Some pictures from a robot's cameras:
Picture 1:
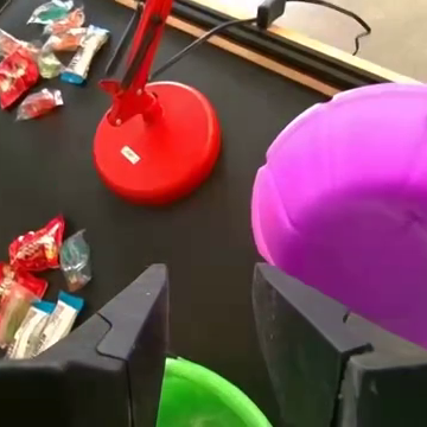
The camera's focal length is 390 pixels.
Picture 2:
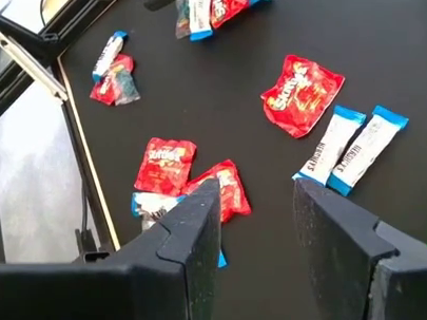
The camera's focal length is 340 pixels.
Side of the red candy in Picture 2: right.
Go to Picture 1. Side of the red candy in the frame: left.
